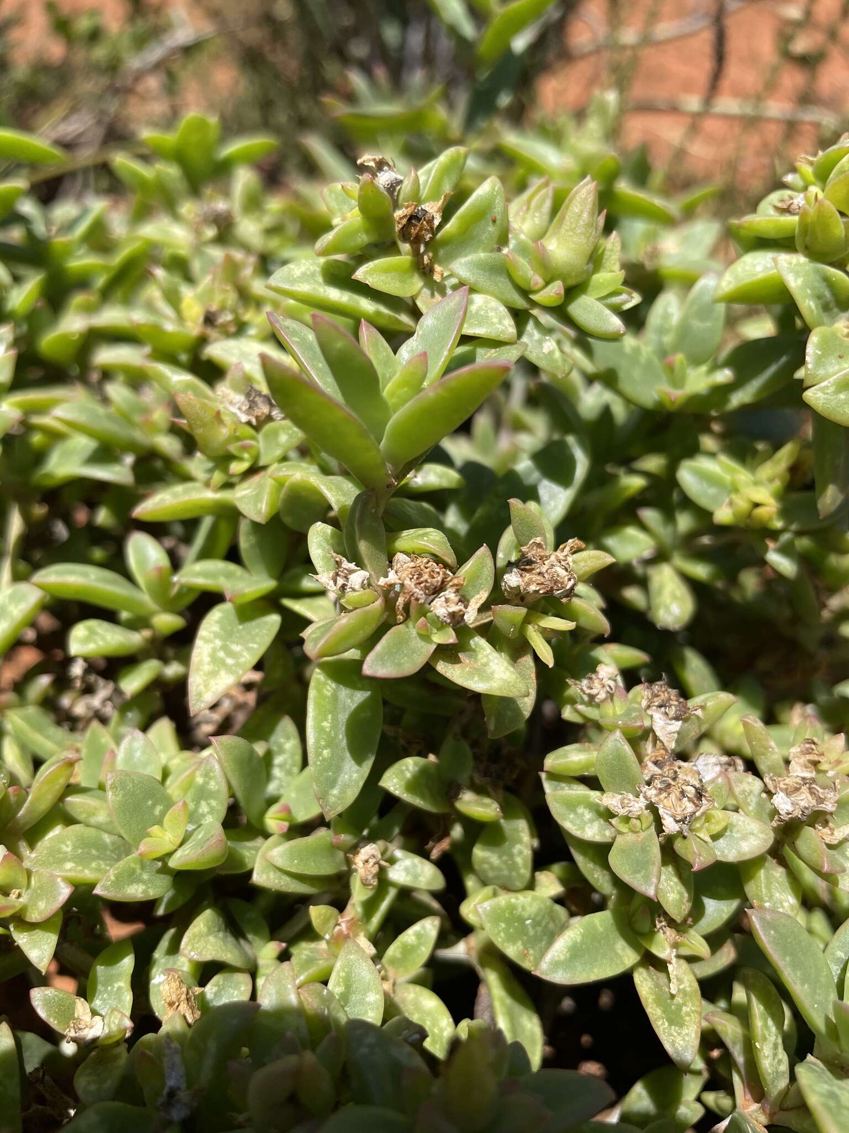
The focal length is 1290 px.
Guess how far the brown seed head @ x=541, y=572 is from the lens. (Unit: cm) Format: JSON
Answer:
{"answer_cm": 21.3}
How far are the brown seed head @ x=541, y=572 and the dried flower @ x=677, y=794 from each other? (Unit: cm) Format: JSON
Answer:
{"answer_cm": 4.3}
Not the length, the width: how wide is the brown seed head @ x=541, y=572? (Unit: cm) Format: JSON
Answer:
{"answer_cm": 1.1}
